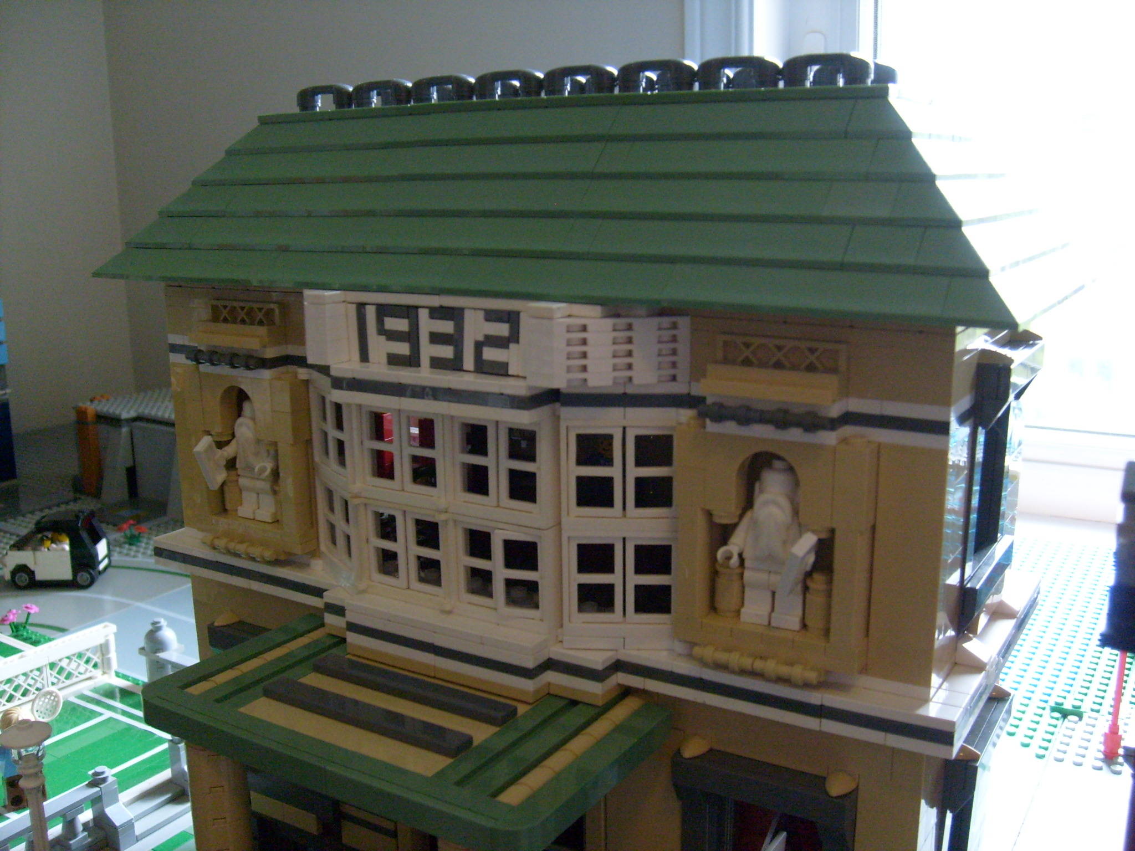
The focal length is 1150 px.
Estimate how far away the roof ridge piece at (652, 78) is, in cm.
31.3
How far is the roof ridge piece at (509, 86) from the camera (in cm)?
33.7
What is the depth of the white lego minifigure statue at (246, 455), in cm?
38.2
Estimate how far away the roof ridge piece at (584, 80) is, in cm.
32.5
